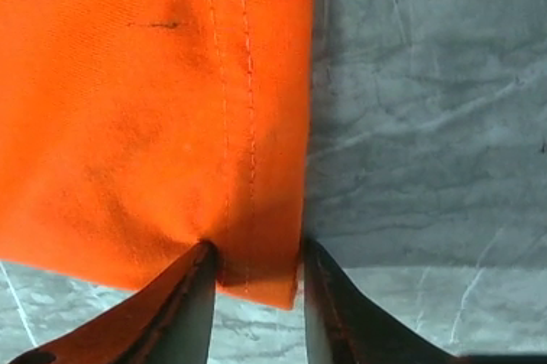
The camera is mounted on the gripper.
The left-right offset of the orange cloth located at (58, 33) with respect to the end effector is 4 cm to the left.
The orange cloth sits 11 cm from the camera.
